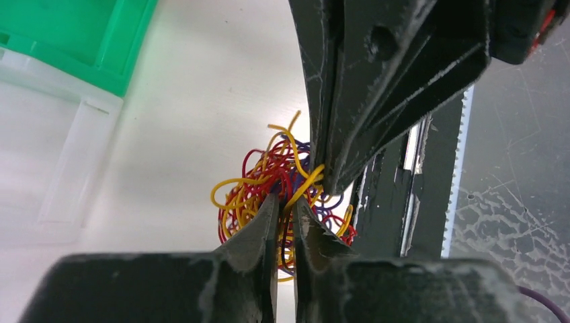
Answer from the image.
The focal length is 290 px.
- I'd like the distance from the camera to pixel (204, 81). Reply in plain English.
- Around 0.284 meters.
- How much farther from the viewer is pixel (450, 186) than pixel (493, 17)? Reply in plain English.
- Around 0.260 meters, I think.
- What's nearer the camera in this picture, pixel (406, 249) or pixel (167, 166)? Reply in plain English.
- pixel (167, 166)
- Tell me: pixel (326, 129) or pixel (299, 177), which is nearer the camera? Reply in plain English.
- It looks like pixel (326, 129) is nearer.
